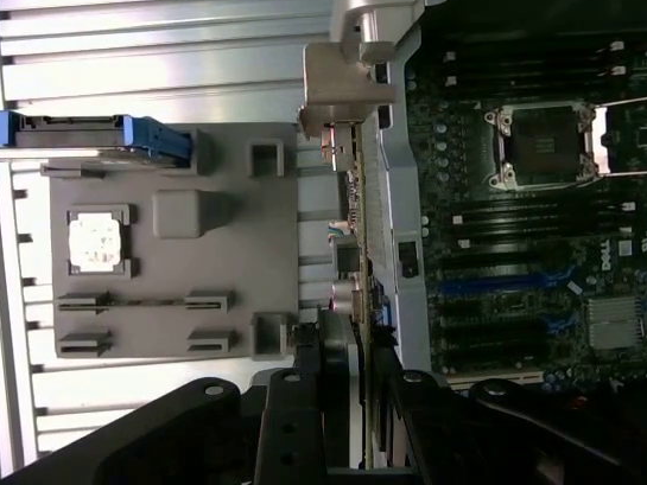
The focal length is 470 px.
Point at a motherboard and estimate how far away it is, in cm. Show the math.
Pixel: (551, 146)
Opposite edges: (551, 40), (555, 390)
Apparent span = sqrt((555 - 551)^2 + (390 - 40)^2) = 350 px
Physical span ≈ 30.4 cm
Distance from the camera = focal length * physical span / apparent span = 470 * 30.4 / 350 = 40.8 cm
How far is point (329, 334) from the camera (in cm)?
14.2
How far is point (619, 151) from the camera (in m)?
0.40
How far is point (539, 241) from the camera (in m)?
0.40
